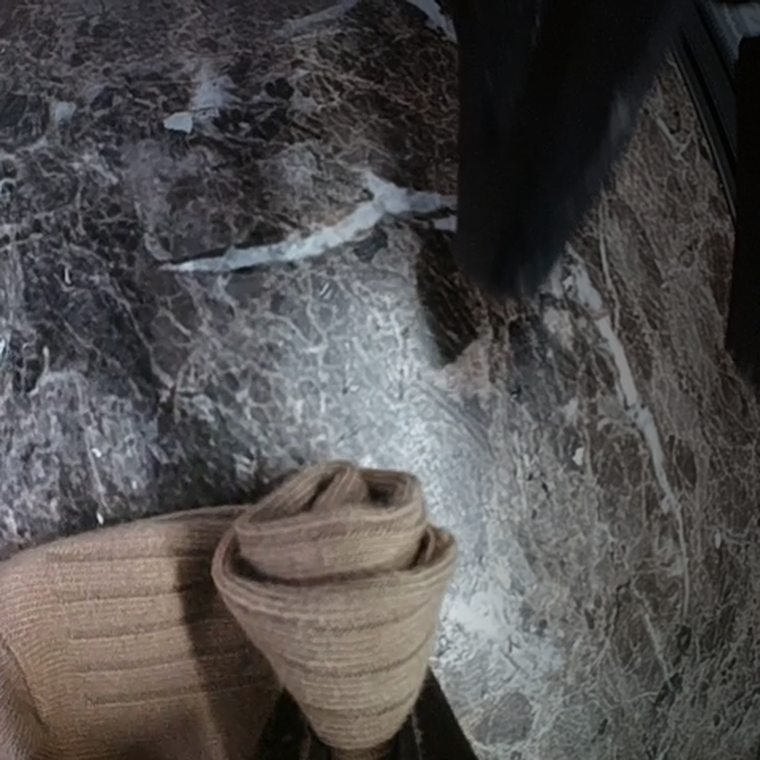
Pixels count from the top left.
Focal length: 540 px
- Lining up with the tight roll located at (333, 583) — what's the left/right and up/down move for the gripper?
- left by 4 mm, then up by 36 mm
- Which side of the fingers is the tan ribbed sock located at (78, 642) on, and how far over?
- left by 47 mm
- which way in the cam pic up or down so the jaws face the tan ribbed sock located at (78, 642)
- up
